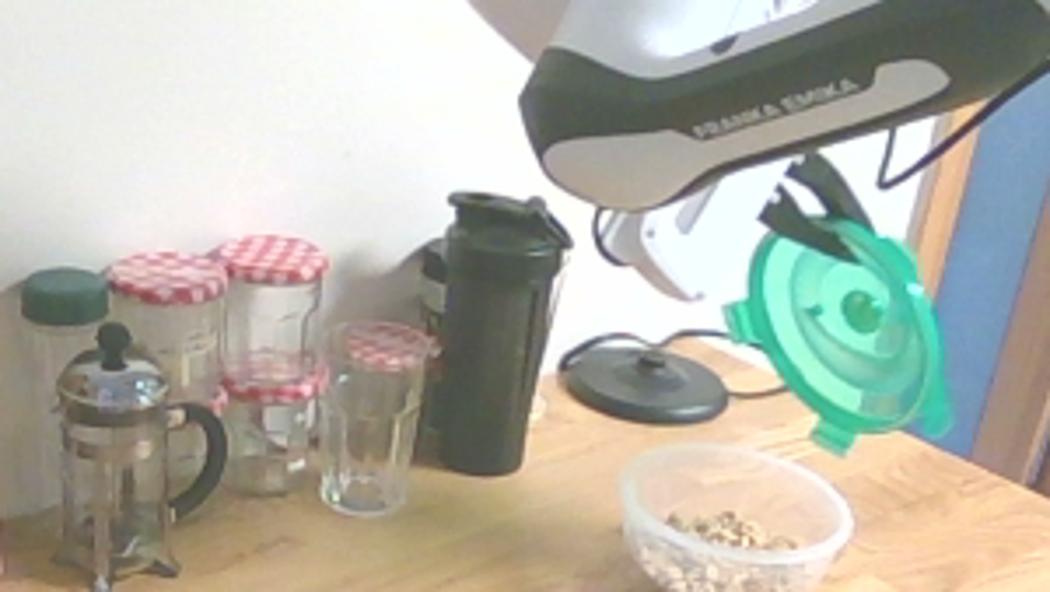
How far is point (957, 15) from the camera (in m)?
0.491
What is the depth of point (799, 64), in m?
0.540
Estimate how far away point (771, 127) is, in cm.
57.8
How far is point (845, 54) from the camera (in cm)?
52.5
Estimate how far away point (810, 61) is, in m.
0.536
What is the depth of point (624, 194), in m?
0.654
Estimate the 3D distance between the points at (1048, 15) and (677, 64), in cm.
15.3
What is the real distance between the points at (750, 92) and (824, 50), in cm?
3.9
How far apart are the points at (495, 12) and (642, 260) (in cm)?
17.4
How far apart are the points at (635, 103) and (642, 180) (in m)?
0.044
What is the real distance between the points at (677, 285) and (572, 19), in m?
0.218
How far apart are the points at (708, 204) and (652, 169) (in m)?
0.198
